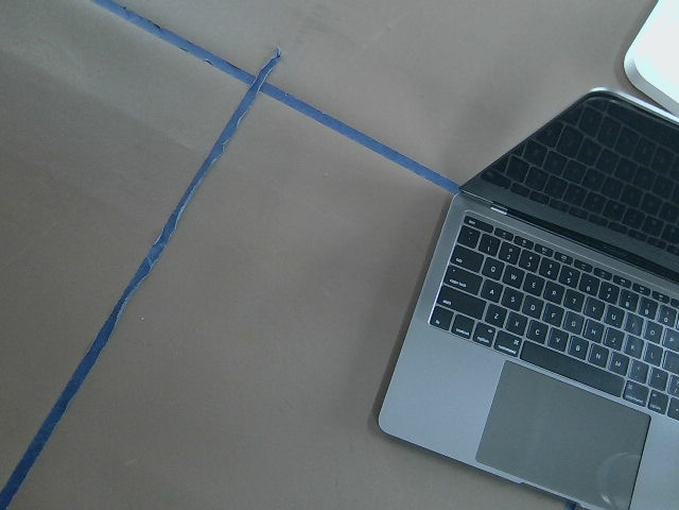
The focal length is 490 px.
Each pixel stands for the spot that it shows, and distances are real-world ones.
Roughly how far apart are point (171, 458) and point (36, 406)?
4.28 inches

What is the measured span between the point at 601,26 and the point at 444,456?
17.28 inches

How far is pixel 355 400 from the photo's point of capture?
1.309 feet

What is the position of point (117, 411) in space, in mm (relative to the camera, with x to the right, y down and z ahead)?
(-170, 118, 377)

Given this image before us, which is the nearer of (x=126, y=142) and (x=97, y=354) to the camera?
(x=97, y=354)

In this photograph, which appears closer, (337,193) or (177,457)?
(177,457)

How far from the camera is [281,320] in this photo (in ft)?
1.324

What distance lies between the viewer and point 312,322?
1.332ft

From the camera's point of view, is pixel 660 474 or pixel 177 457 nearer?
pixel 177 457

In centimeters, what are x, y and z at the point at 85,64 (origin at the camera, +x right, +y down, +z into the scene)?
(-21.9, -16.6, 42.3)

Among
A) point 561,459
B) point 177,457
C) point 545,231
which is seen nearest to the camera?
point 177,457

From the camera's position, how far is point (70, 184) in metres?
0.404

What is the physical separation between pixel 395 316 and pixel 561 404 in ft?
0.519

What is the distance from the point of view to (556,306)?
1.406ft

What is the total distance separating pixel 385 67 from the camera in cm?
45.5

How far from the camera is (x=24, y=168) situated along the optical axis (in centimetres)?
40.2

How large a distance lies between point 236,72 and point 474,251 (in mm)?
262

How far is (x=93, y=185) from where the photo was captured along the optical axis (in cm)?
40.6

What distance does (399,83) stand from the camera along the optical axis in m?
0.454

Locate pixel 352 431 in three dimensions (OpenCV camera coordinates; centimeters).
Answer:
(1.0, 13.9, 39.4)

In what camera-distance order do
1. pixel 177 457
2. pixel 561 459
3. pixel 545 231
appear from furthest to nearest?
pixel 545 231 > pixel 561 459 > pixel 177 457

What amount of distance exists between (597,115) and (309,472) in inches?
12.42

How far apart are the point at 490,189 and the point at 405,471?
0.781 feet
